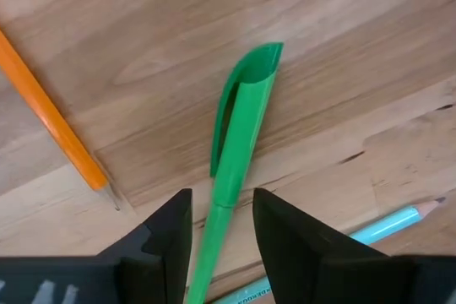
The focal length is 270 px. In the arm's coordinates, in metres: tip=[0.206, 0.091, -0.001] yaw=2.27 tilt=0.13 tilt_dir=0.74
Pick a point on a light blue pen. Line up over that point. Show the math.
Light blue pen: pixel (409, 214)
Where the gripper would land: (226, 194)
Gap right in the picture ≈ 0.087 m
Gap up in the picture ≈ -0.017 m
Picture right, in the arm's axes = (cos(yaw), sin(yaw)) = (cos(2.27), sin(2.27)) = (-0.644, 0.765)
Picture up, in the arm's axes = (-sin(yaw), cos(yaw)) = (-0.765, -0.644)
Move = gap right × picture right + gap up × picture up = 0.087 × (-0.644, 0.765) + (-0.017) × (-0.765, -0.644) = (-0.043, 0.078) m
Target = tip + move = (0.206, 0.091) + (-0.043, 0.078) = (0.163, 0.169) m
Length of the move = √((-0.043)² + 0.078²) = 0.089 m
Lined up before moving (within 0.02 m)? 0.089 ≥ 0.02, so no
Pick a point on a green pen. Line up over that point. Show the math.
Green pen: pixel (250, 81)
Where the gripper would land: (226, 194)
Gap right in the picture ≈ 0.006 m
Gap up in the picture ≈ 0.046 m
Picture right, in the arm's axes = (cos(yaw), sin(yaw)) = (cos(2.27), sin(2.27)) = (-0.644, 0.765)
Picture up, in the arm's axes = (-sin(yaw), cos(yaw)) = (-0.765, -0.644)
Move = gap right × picture right + gap up × picture up = 0.006 × (-0.644, 0.765) + 0.046 × (-0.765, -0.644) = (-0.039, -0.025) m
Target = tip + move = (0.206, 0.091) + (-0.039, -0.025) = (0.167, 0.066) m
Length of the move = √((-0.039)² + (-0.025)²) = 0.046 m
Lined up before moving (within 0.02 m)? 0.046 ≥ 0.02, so no
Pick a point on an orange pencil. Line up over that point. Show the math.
Orange pencil: pixel (36, 101)
Where the gripper would land: (226, 194)
Gap right in the picture ≈ -0.070 m
Gap up in the picture ≈ 0.038 m
Picture right, in the arm's axes = (cos(yaw), sin(yaw)) = (cos(2.27), sin(2.27)) = (-0.644, 0.765)
Picture up, in the arm's axes = (-sin(yaw), cos(yaw)) = (-0.765, -0.644)
Move = gap right × picture right + gap up × picture up = -0.070 × (-0.644, 0.765) + 0.038 × (-0.765, -0.644) = (0.016, -0.078) m
Target = tip + move = (0.206, 0.091) + (0.016, -0.078) = (0.222, 0.013) m
Length of the move = √(0.016² + (-0.078)²) = 0.080 m
Lined up before moving (within 0.02 m)? 0.080 ≥ 0.02, so no
